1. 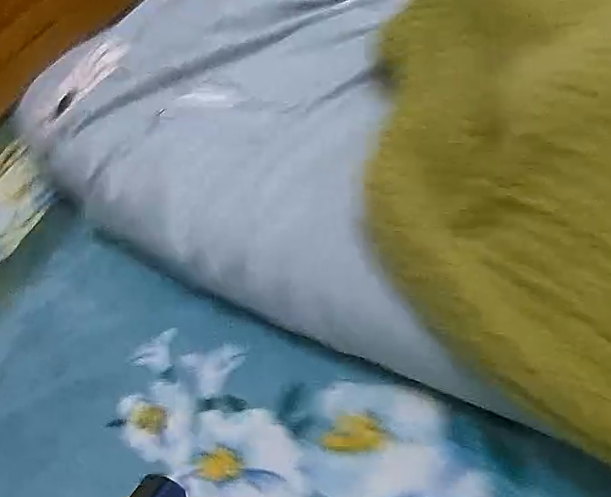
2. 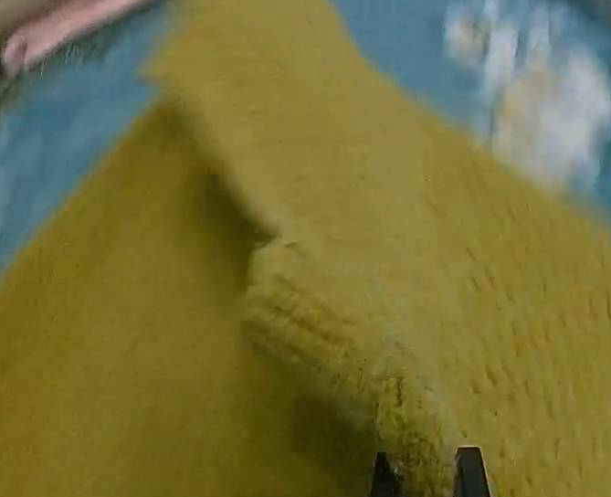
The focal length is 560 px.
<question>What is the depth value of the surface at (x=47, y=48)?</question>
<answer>I'd say 0.52 meters.</answer>
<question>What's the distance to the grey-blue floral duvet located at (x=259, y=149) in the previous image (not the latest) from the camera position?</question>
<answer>Roughly 0.36 meters.</answer>
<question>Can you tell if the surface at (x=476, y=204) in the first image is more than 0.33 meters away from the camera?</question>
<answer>no</answer>
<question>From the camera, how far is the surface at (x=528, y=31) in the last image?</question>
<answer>The depth is 0.36 meters.</answer>
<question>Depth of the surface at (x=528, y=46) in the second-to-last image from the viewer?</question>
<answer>Approximately 0.28 meters.</answer>
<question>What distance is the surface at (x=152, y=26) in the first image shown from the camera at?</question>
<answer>0.54 meters.</answer>
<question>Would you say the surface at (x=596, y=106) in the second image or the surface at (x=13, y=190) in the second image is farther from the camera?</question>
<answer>the surface at (x=13, y=190) in the second image</answer>
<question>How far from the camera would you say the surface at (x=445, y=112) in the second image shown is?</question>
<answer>It's 0.33 meters away.</answer>
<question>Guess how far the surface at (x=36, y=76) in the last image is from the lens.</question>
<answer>Approximately 0.51 meters.</answer>
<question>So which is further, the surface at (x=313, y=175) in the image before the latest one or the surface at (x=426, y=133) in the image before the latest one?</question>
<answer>The surface at (x=313, y=175) in the image before the latest one is the farther one.</answer>
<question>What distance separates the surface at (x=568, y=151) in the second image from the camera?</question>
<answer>0.30 meters from the camera.</answer>
